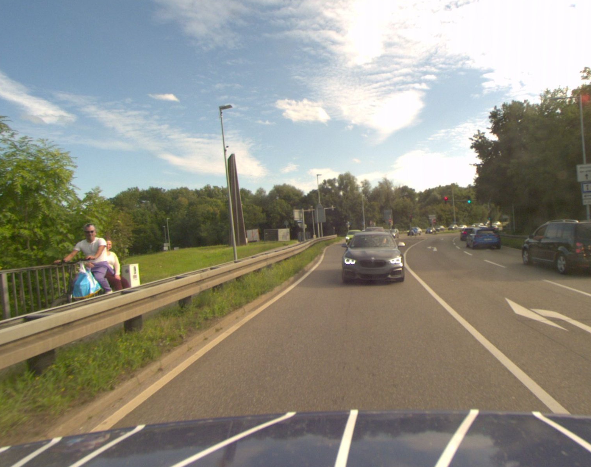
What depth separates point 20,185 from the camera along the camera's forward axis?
7.21 m

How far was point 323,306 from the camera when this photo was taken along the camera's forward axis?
7.72 metres

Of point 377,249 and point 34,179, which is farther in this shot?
point 377,249

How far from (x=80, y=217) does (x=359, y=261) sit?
22.9 feet

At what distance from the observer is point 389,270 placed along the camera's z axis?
10.1 m

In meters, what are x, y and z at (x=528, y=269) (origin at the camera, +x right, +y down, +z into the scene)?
(8.37, 1.30, 11.44)

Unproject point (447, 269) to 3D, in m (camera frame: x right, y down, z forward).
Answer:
(5.92, 1.36, 12.78)

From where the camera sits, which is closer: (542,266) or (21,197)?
(21,197)

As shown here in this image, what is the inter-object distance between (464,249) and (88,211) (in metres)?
21.2

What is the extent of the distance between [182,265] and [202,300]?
2485 cm

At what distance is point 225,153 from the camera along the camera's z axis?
19762mm

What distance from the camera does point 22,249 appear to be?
8.27 meters

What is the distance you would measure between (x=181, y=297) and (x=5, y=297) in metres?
3.25

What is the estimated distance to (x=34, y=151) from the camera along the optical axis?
7.61m

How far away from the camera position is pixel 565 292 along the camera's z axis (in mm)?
7332

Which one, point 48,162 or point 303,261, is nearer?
point 48,162

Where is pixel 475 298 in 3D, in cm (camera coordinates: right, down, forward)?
(413, 148, 748)

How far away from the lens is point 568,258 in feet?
29.8

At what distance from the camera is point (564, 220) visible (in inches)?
1063

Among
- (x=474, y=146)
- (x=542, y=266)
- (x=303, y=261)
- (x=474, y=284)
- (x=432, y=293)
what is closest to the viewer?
(x=432, y=293)

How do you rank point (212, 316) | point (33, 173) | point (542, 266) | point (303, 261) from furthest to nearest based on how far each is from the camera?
point (303, 261)
point (542, 266)
point (33, 173)
point (212, 316)

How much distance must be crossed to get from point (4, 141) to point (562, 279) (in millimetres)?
13497

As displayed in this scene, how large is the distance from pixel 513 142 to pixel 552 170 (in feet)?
24.1
